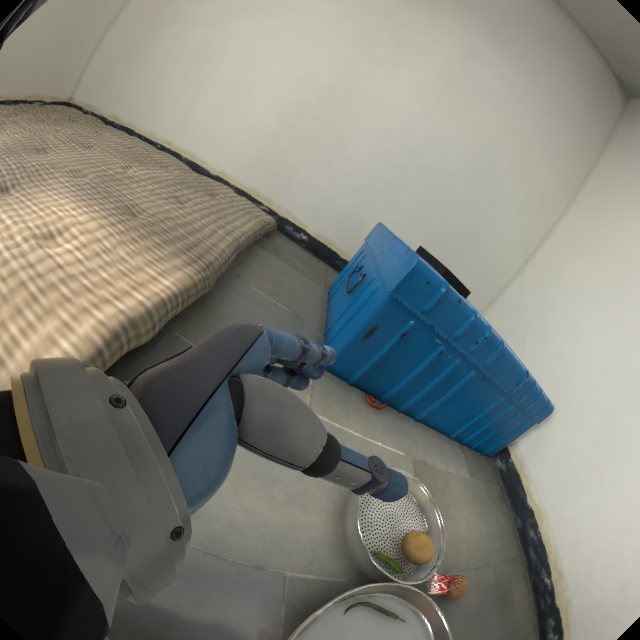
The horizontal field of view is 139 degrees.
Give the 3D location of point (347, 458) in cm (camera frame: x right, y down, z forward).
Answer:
(1.0, 5.3, 9.0)

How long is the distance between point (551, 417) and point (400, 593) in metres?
0.904

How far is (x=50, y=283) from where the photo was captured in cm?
22.2

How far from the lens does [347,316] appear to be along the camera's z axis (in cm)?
67.5

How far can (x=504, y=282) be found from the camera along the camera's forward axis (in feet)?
4.192

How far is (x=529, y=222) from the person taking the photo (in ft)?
3.568

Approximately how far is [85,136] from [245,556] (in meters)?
1.406

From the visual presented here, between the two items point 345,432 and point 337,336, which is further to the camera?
point 337,336

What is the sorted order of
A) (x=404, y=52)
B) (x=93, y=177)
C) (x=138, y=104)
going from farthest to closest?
(x=138, y=104), (x=404, y=52), (x=93, y=177)

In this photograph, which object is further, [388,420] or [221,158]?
[221,158]

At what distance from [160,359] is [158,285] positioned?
0.402 feet

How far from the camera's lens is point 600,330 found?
2.070 feet

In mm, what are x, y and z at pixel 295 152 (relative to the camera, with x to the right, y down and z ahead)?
(-115, -784, 1056)

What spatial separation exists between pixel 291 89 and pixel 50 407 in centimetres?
140.0

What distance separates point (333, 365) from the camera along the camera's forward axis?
0.617 m

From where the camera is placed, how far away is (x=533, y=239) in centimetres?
112.9

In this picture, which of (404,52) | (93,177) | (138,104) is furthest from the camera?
(138,104)

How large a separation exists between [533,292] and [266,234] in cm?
139.7

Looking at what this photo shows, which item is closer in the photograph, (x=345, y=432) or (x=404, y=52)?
(x=345, y=432)

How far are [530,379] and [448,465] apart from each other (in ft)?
1.196

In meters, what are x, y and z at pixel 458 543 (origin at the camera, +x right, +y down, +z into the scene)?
(0.322, 0.520, 0.393)

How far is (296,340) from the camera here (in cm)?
14.6

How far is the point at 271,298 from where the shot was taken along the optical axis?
28.51 inches
